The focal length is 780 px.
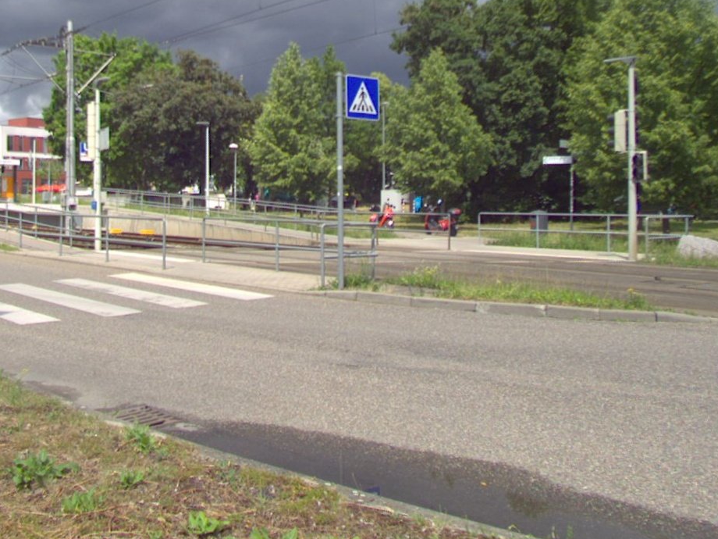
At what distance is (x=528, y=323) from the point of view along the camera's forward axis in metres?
8.86

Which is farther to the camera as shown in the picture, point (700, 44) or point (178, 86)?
point (178, 86)

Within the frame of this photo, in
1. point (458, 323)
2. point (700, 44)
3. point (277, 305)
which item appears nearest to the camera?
point (458, 323)

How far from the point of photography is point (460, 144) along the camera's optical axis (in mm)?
37085

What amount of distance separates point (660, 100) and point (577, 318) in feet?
60.1

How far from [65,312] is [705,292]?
29.3 feet

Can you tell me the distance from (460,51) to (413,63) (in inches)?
228

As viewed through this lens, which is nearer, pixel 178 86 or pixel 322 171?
pixel 322 171

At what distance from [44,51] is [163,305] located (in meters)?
21.4

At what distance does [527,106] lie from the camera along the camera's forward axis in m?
40.9

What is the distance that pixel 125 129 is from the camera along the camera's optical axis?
43554mm

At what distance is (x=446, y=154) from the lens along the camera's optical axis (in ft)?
106

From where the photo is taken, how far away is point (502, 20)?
37275 mm

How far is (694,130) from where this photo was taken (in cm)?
2631

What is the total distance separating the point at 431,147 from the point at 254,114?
15.4 metres

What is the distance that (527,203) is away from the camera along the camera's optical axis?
128 feet

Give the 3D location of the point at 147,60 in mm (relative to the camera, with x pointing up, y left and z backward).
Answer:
(14234, 14760, -52284)

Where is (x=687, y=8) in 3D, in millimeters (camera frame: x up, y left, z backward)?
(8136, -10330, -26310)

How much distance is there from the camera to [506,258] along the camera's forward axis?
1877 cm

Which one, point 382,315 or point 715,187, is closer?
point 382,315

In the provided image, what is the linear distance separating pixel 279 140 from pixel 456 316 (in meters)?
30.8

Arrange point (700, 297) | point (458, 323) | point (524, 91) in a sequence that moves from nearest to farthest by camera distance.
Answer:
point (458, 323) < point (700, 297) < point (524, 91)

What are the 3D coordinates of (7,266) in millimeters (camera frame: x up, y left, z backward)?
(-5, 7255, -15287)
